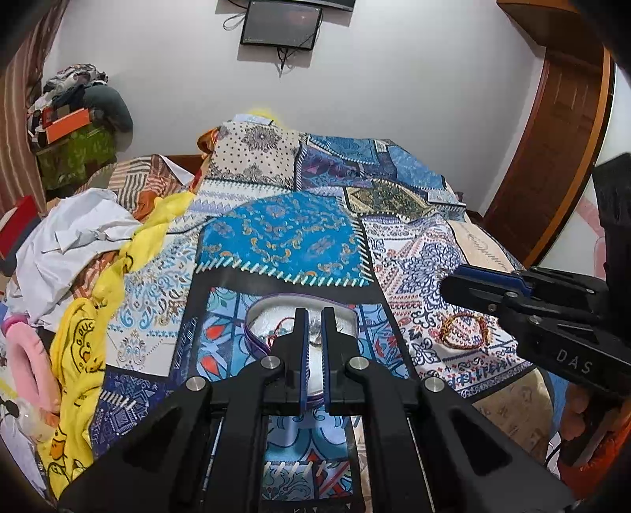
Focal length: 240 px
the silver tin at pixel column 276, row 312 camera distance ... 214mm
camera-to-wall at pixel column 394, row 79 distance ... 1168mm
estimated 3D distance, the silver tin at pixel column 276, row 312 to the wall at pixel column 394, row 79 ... 1580mm
